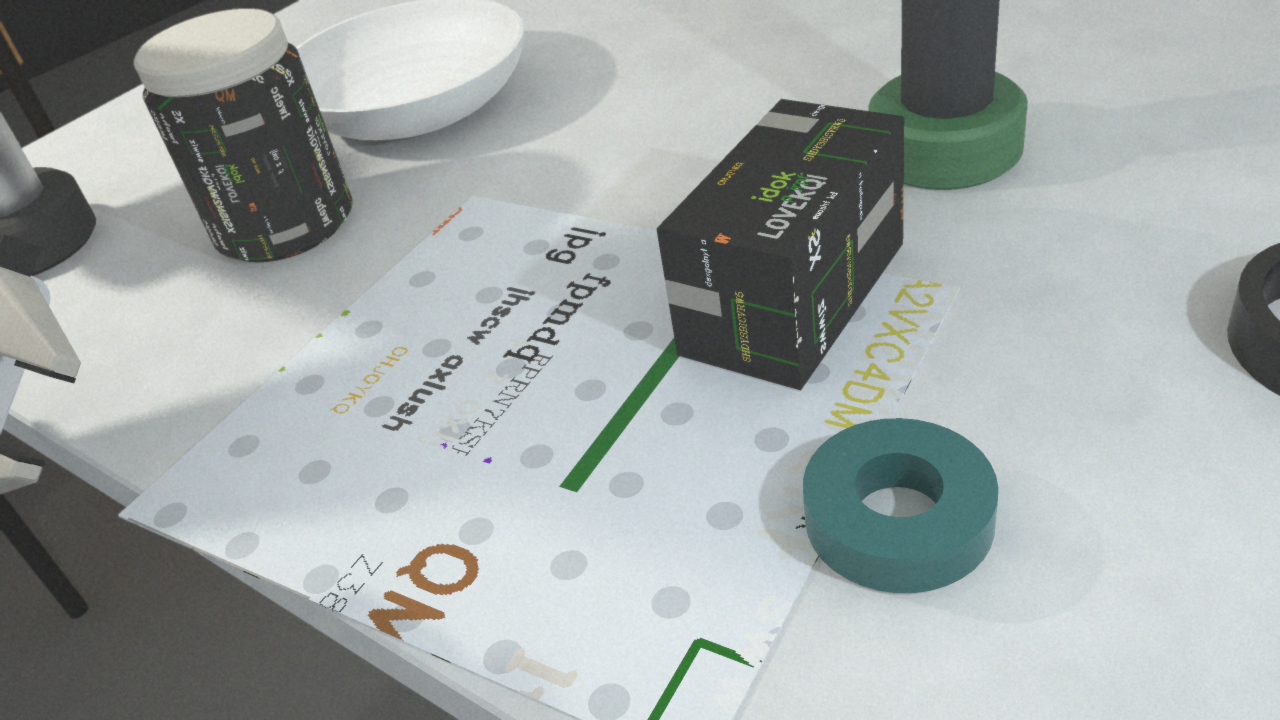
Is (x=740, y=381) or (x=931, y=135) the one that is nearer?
(x=740, y=381)

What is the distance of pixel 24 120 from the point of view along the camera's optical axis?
9.857ft

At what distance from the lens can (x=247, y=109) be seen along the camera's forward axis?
56.4cm

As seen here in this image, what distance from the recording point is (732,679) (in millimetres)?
371

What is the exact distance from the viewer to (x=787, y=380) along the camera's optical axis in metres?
0.474

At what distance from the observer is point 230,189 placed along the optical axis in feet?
1.927

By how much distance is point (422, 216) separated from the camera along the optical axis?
0.639 m

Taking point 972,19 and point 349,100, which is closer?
point 972,19

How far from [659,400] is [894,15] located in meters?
0.406

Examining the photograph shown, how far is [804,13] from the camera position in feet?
2.544

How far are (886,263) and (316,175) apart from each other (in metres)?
0.316

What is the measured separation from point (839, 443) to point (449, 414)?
7.14 inches

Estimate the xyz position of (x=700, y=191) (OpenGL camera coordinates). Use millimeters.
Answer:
(26, 74, -475)

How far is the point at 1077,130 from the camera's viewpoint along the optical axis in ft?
1.984

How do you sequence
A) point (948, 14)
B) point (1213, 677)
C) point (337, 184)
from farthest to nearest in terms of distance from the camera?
1. point (337, 184)
2. point (948, 14)
3. point (1213, 677)

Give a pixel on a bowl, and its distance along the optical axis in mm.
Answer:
(411, 66), 786 mm

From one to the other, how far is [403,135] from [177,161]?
0.480ft

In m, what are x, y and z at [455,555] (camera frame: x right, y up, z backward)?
(-0.073, -0.078, -0.432)
